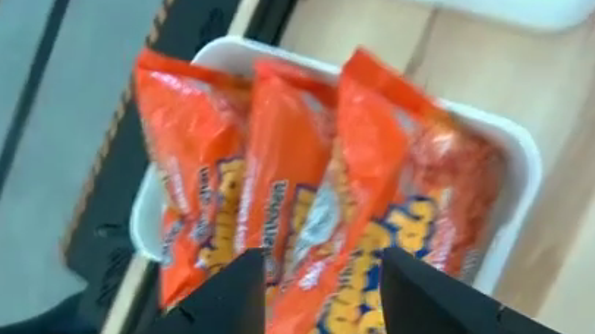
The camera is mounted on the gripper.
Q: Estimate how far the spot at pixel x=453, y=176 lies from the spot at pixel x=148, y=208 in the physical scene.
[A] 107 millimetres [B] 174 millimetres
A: B
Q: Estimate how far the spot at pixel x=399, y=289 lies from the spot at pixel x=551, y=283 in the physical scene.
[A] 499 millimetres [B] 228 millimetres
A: B
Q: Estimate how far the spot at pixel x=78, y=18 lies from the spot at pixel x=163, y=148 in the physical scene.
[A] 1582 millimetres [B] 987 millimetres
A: A
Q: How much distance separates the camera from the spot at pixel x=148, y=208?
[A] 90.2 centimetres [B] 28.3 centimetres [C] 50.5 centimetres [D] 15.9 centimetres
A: B
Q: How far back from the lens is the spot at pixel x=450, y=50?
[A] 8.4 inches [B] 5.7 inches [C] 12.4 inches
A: C
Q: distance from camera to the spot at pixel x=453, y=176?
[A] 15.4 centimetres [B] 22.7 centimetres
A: B
